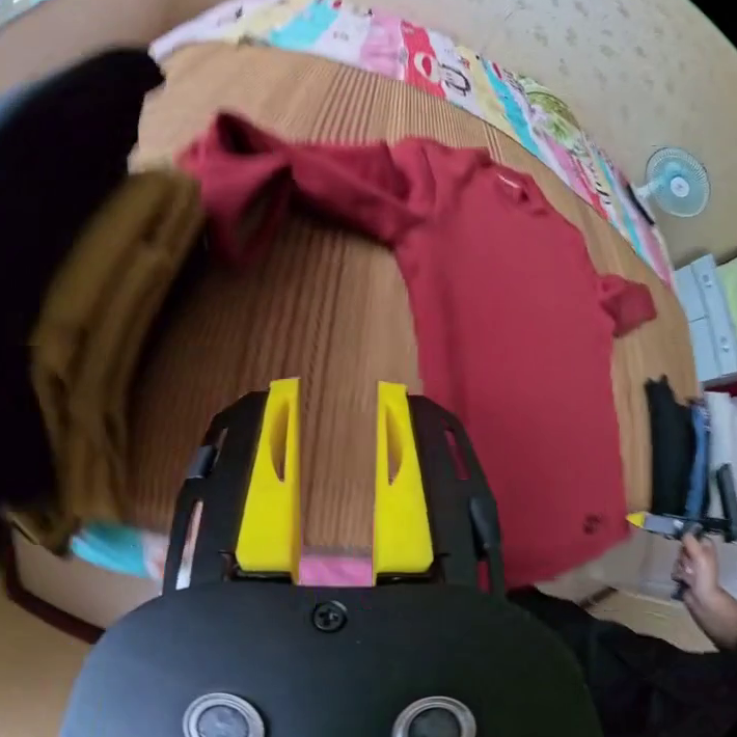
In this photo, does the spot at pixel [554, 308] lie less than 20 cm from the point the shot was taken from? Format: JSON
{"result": false}

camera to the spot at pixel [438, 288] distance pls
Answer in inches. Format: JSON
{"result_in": 11.6}

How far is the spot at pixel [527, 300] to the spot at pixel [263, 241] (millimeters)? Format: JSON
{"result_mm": 325}

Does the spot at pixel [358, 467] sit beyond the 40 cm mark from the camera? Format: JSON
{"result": false}

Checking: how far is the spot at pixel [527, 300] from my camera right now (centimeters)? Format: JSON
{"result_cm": 35.4}

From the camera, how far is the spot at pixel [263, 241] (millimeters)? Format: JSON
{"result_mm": 243}

